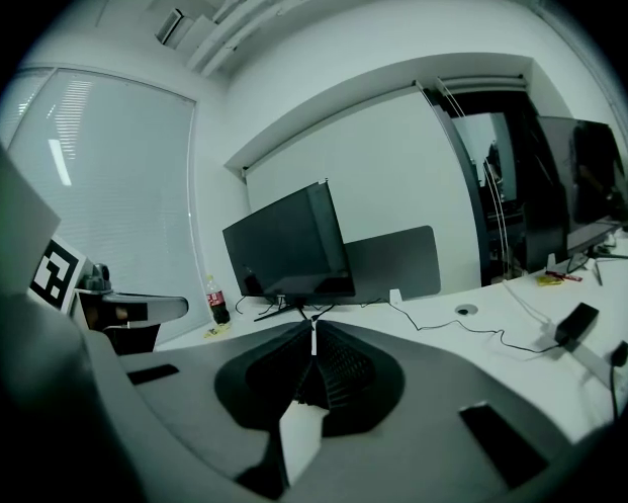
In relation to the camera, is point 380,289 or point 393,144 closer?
point 380,289

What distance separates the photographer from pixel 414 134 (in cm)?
54.5

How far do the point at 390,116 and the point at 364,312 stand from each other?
0.929 meters

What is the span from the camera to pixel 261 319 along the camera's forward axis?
0.658 metres

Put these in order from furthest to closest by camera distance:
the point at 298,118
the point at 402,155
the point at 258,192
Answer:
the point at 258,192 → the point at 298,118 → the point at 402,155

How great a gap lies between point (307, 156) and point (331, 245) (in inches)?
26.35

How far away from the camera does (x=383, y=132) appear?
2.002 ft

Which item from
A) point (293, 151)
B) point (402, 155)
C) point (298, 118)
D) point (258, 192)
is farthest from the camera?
point (258, 192)

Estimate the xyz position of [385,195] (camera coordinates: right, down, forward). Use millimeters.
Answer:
(339, -262, 660)

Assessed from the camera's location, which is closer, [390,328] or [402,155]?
[390,328]

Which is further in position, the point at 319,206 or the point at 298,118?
the point at 298,118

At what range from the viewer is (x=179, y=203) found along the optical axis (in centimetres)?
72.7

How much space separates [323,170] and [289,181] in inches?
9.22

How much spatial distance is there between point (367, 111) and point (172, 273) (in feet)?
4.464

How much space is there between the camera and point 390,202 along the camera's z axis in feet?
2.148

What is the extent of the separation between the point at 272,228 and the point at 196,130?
1110 millimetres

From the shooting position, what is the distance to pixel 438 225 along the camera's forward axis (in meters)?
0.565

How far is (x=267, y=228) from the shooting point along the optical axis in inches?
22.46

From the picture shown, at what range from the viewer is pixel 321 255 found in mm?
482

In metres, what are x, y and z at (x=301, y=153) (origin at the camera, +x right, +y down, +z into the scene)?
(-0.075, -0.603, 0.844)

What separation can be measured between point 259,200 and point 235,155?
38.7cm

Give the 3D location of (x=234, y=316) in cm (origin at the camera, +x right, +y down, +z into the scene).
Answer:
(-44.5, 36.3, 76.6)

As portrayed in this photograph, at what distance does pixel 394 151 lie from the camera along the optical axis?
60.5cm
